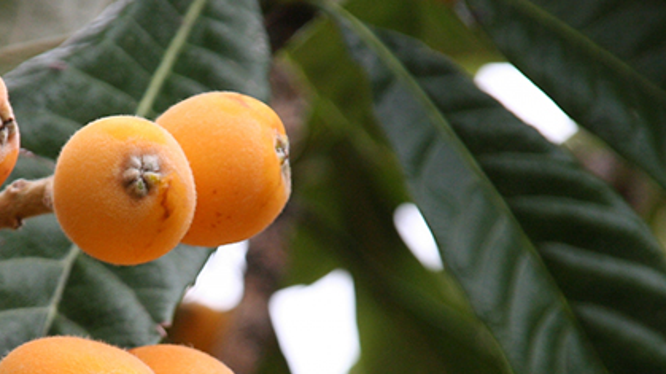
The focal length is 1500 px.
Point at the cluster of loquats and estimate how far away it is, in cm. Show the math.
Position in the image: (174, 177)
Edges: (53, 209), (288, 148)
Apparent size = sqrt((288 - 53)^2 + (209 - 148)^2) = 243 px
Physical size ≈ 5.0 cm
Depth = focal length * physical size / apparent size = 1500 * 5.0 / 243 = 30.9 cm
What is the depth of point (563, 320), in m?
0.45
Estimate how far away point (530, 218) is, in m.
0.46
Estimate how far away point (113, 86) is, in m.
0.41
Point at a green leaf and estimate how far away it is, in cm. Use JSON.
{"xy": [561, 296], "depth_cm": 45.2}
